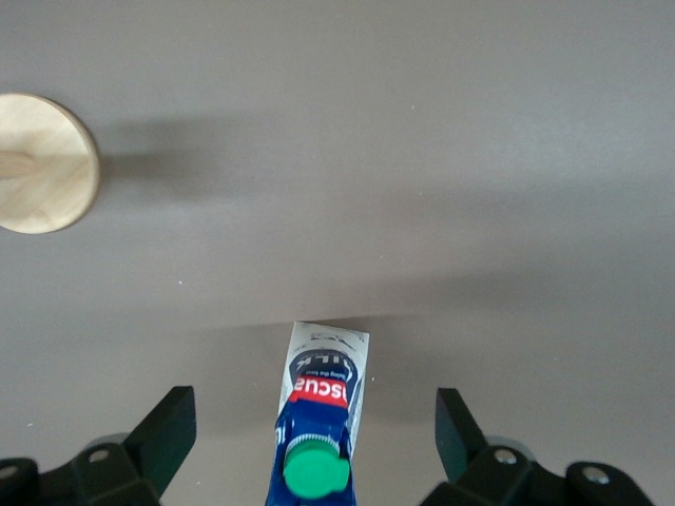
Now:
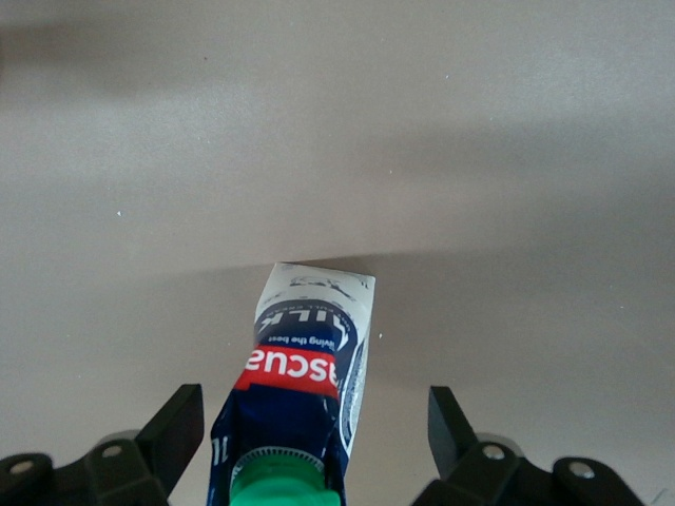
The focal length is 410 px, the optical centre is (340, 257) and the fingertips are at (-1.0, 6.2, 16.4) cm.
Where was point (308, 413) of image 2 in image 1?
[330, 416]
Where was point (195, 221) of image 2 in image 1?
[236, 289]
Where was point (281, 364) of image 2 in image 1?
[314, 387]
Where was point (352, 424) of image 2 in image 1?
[352, 441]
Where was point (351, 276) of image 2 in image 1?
[352, 333]
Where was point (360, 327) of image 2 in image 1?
[359, 369]
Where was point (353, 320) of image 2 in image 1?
[355, 364]
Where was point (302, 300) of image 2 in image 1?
[321, 350]
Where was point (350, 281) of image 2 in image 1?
[351, 337]
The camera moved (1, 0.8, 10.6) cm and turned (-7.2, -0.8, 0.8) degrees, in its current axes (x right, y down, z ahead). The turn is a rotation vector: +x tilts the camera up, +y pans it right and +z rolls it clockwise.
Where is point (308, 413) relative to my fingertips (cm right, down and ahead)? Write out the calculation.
In image 1: (330, 416)
Lens distortion: small
With the camera's turn undone = (330, 416) rotated by (7.2, 0.8, -0.8) degrees = (338, 359)
Shift in y = 359 - 413 = -54 px
Pixels from centre = 359 - 257 = 102 px
Depth = (focal length · move down - pixels from centre · move ahead) / shift = (410 · 0.8 - 102 · 10.6) / (-54) = (328 - 1081.2) / (-54) = -753.2 / (-54) = 13.9 cm
Right of the camera = (x - centre x) · depth / focal length = (308 - 340) · 13.9 / 410 = -1.1 cm
Down from the camera = (y - centre y) · depth / focal length = (413 - 257) · 13.9 / 410 = 5.3 cm
Offset = (right, down, depth) - fingertips = (-1.1, 5.3, 13.9) - (-1.0, 6.2, 16.4) = (-0.1, -0.9, -2.5) cm
Between the fingers? maybe
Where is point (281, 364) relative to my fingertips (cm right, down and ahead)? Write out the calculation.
In image 1: (314, 387)
Lens distortion: small
With the camera's turn undone = (314, 387) rotated by (7.2, 0.8, -0.8) degrees = (322, 332)
Shift in x = 322 - 281 = 41 px
Pixels from centre = 322 - 340 = -18 px
Depth = (focal length · move right - pixels from centre · move ahead) / shift = (410 · 1 - (-18) · 10.6) / 41 = (410 - (-190.8)) / 41 = 600.8 / 41 = 14.7 cm
Right of the camera = (x - centre x) · depth / focal length = (281 - 340) · 14.7 / 410 = -2.1 cm
Down from the camera = (y - centre y) · depth / focal length = (364 - 257) · 14.7 / 410 = 3.8 cm
Offset = (right, down, depth) - fingertips = (-2.1, 3.8, 14.7) - (-1.0, 6.2, 16.4) = (-1.1, -2.4, -1.7) cm
Between the fingers? no
